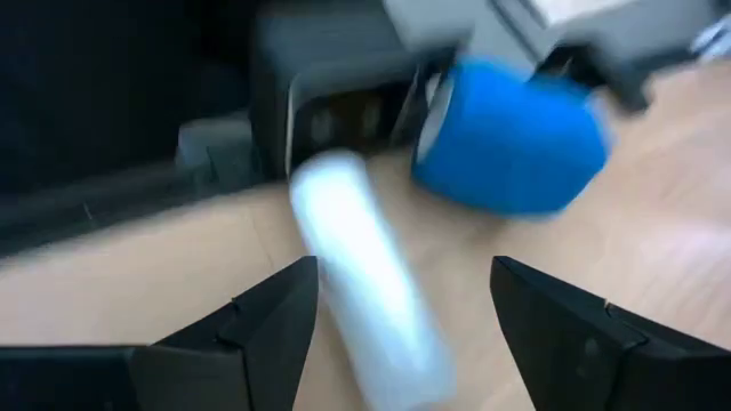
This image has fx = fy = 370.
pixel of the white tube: x=363, y=277
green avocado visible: N
